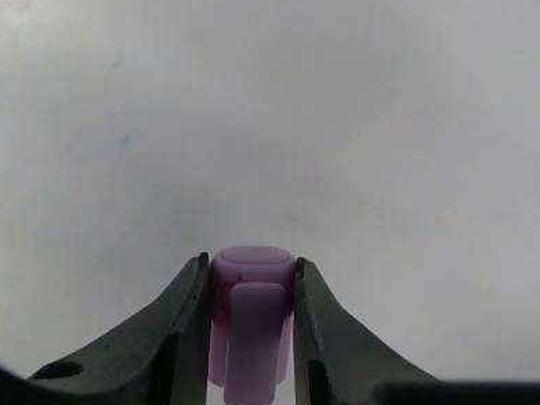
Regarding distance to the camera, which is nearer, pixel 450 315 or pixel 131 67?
pixel 131 67

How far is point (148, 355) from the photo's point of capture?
8.1 cm

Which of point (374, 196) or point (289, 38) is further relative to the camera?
point (374, 196)

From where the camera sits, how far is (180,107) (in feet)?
0.896

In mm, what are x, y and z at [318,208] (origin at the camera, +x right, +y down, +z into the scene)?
(28, 3, 316)

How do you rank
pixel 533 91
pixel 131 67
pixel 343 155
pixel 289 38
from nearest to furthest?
pixel 131 67, pixel 289 38, pixel 343 155, pixel 533 91

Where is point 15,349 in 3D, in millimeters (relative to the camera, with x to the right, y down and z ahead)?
(-128, 74, 273)

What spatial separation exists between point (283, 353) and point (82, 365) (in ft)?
0.257

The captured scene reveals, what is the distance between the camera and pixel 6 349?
27.1cm

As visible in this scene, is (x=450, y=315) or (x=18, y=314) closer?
(x=18, y=314)

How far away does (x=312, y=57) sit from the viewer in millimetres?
292

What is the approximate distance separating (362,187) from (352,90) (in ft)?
0.189

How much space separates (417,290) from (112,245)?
0.200 m

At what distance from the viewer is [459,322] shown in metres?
0.379

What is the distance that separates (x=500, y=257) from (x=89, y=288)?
27.5 cm

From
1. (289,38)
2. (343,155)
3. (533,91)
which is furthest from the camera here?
(533,91)

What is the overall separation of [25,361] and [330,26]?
237 millimetres

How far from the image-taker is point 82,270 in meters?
0.275

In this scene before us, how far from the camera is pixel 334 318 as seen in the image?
0.100 meters

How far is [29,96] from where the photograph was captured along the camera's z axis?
248 mm

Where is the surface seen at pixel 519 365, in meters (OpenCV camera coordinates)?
(0.194, 0.127, 0.413)

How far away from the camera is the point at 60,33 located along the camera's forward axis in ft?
0.807

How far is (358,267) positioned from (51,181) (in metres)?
0.184
